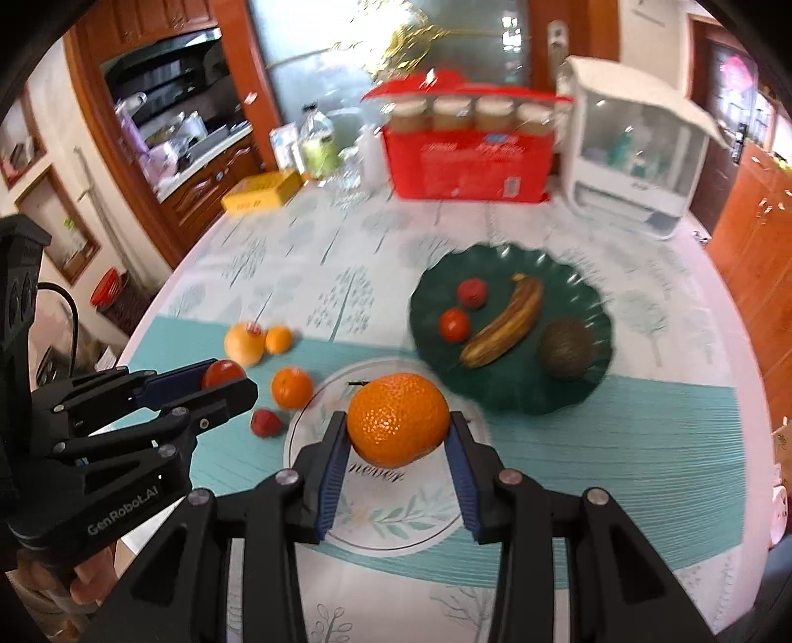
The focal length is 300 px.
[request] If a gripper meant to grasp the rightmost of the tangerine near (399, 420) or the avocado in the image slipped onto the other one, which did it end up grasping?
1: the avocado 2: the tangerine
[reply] 2
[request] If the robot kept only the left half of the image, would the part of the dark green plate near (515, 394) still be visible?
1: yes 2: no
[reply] 2
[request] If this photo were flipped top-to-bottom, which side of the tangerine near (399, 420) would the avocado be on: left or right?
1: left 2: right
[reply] 2
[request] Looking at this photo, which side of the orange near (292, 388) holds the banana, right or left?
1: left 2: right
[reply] 2
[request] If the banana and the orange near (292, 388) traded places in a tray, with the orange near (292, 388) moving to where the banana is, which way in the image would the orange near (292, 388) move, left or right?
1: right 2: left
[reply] 1
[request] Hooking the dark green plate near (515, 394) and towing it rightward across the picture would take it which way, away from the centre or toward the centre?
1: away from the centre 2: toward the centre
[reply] 1
